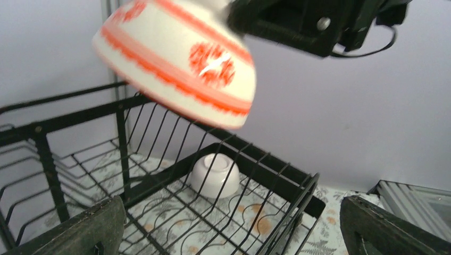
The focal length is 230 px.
Distance from the fingertips to the plain white bowl @ (214, 175): 380 millimeters.
